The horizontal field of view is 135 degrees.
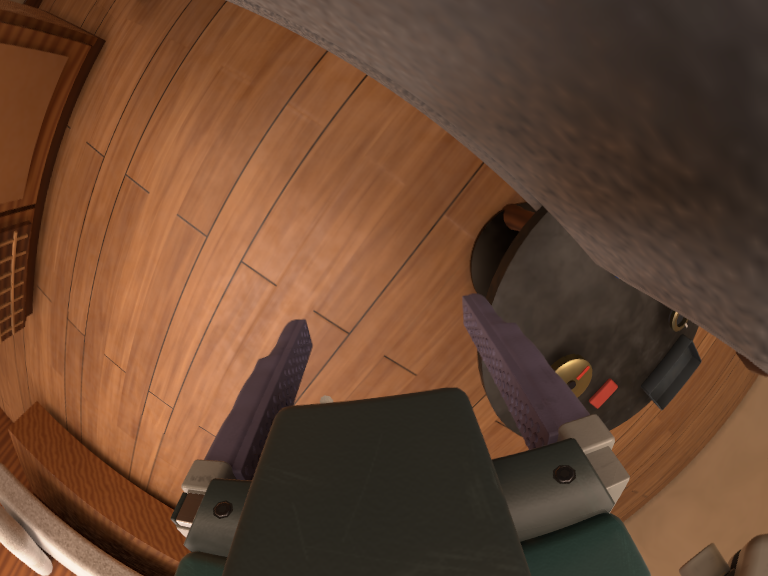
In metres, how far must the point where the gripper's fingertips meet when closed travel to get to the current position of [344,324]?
0.81

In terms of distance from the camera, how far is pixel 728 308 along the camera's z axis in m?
0.08

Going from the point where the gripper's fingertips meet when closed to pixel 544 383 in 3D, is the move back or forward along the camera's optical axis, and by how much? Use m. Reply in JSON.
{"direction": "back", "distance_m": 0.080}

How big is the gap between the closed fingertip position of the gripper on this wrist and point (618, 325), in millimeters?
515

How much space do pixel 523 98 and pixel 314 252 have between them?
0.83 meters

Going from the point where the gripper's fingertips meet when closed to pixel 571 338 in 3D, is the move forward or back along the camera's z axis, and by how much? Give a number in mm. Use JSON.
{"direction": "forward", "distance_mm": 308}

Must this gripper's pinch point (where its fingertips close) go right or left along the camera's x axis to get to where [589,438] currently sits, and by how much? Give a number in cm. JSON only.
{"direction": "right", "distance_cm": 4.9}

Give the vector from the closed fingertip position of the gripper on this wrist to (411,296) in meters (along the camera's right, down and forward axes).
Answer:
(0.078, 0.007, 0.765)

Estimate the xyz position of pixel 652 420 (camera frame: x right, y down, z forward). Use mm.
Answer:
(1401, 691, 1196)

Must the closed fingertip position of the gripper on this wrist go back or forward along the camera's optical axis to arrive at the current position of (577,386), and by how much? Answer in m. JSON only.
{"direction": "forward", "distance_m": 0.283}

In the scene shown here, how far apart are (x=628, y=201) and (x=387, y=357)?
3.092ft

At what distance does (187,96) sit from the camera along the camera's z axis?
71.4cm

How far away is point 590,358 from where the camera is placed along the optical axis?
0.49 meters

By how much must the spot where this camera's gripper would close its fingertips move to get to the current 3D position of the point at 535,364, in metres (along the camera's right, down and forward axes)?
(0.049, 0.008, -0.070)

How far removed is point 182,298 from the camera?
923 mm

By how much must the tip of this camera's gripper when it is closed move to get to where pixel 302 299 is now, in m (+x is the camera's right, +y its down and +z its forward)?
(-0.238, 0.016, 0.763)

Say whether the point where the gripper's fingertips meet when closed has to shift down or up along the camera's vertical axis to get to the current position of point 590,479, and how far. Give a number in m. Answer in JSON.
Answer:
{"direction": "down", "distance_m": 0.018}

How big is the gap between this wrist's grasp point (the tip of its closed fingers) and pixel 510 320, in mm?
349

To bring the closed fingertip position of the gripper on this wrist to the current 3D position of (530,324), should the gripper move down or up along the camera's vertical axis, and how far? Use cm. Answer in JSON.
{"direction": "down", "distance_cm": 3.8}

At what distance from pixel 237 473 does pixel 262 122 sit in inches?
35.15
